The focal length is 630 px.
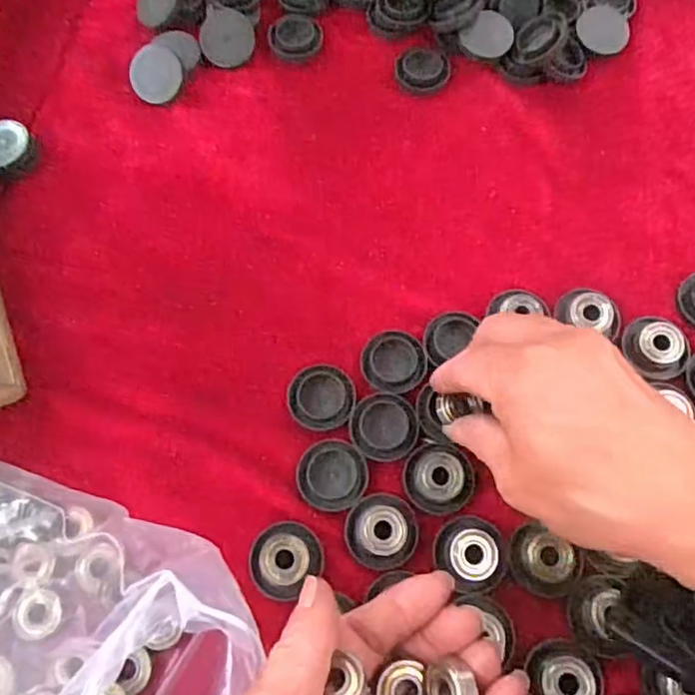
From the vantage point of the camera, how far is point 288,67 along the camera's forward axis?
0.39 m

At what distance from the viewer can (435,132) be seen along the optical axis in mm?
375

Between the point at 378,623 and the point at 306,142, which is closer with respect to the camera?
the point at 378,623

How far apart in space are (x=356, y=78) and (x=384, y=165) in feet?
0.20

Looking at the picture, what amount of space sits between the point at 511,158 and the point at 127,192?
22.2cm

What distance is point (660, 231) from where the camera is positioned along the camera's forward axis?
0.35 m

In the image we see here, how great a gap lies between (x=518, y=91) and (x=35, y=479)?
0.34m

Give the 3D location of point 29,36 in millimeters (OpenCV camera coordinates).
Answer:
(-196, -192, 391)

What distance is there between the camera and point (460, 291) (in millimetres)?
340

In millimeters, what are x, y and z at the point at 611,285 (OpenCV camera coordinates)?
(142, -34, 341)

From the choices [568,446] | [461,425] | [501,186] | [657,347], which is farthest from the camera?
[501,186]

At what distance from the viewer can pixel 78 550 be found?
289mm

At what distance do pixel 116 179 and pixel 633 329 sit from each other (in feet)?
0.97

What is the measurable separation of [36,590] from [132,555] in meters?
0.04

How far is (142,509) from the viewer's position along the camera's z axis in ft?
0.98

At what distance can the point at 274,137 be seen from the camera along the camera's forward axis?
375 mm

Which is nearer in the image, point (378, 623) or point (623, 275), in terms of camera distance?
point (378, 623)

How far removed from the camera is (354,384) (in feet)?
1.03

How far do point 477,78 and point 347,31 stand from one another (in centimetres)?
8.7

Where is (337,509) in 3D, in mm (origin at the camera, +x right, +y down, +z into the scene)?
(-5, 76, 297)

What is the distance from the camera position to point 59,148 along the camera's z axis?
36.9 cm

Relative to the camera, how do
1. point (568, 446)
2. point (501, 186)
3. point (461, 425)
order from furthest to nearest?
point (501, 186), point (461, 425), point (568, 446)
